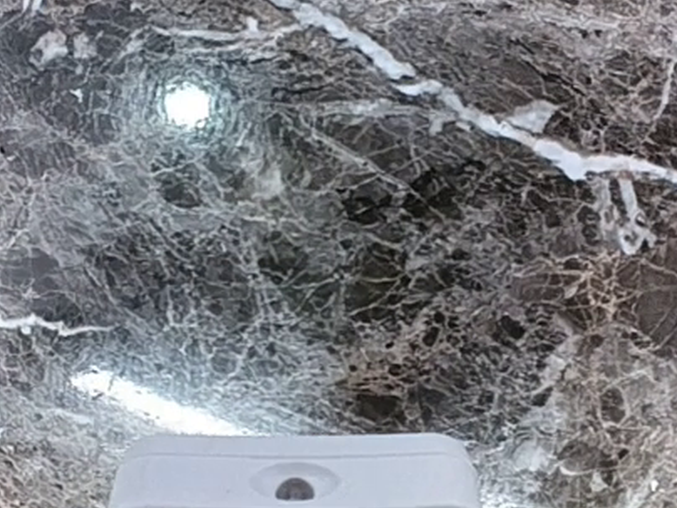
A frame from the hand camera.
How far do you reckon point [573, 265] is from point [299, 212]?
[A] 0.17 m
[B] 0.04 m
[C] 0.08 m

C

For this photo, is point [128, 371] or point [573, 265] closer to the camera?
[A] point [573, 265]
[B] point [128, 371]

A

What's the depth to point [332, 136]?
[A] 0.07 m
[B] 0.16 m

B

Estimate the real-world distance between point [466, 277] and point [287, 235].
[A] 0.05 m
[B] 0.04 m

A

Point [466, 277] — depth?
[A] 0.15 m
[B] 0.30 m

A

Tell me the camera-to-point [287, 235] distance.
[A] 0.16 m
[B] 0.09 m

A

